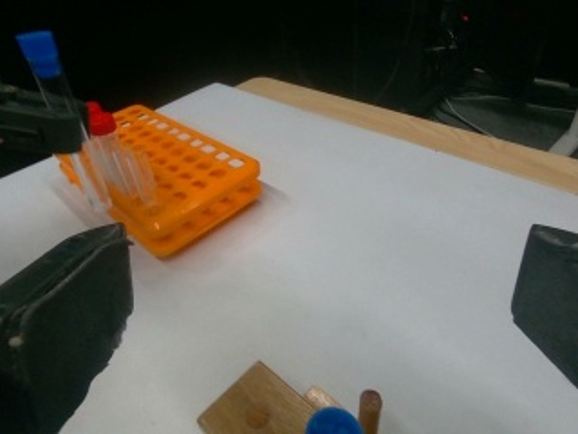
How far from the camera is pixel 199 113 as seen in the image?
57.9 cm

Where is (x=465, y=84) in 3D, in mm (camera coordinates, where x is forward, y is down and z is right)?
(2014, -679, 898)

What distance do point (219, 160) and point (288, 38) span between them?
1.419 meters

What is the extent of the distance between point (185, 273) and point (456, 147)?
35.2 cm

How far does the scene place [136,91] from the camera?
46.96 inches

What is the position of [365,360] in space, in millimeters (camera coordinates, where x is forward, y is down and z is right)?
(257, 94, 50)

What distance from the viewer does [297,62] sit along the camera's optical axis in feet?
5.507

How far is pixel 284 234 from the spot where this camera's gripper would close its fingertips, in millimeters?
246

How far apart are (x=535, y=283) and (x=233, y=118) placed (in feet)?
1.685

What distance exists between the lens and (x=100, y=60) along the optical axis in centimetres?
106.8

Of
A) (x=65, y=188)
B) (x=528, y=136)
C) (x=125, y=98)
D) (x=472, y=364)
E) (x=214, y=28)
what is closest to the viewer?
(x=472, y=364)

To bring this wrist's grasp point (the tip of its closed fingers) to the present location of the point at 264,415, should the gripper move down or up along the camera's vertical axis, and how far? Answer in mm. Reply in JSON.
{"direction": "down", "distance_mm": 70}

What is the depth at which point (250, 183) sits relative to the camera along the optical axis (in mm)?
381

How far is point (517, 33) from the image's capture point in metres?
1.568

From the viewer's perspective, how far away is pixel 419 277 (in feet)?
1.003

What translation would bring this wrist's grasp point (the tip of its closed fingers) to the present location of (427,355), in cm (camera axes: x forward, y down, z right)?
(14.3, 8.3, 8.3)

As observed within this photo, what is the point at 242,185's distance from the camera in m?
0.359

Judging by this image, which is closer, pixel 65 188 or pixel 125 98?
pixel 65 188

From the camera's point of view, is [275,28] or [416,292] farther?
[275,28]

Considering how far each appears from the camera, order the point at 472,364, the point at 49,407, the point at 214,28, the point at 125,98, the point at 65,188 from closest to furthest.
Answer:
1. the point at 49,407
2. the point at 472,364
3. the point at 65,188
4. the point at 125,98
5. the point at 214,28

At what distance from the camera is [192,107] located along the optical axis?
0.597 m

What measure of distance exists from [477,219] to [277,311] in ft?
0.644

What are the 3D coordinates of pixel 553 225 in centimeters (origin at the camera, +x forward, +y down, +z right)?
(34.4, 0.7, 23.0)

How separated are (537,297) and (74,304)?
0.289ft

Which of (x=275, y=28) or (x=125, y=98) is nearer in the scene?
(x=125, y=98)

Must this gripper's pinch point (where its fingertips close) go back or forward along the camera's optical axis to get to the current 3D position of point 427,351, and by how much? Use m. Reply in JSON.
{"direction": "forward", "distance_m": 0.146}

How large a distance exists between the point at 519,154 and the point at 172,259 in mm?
399
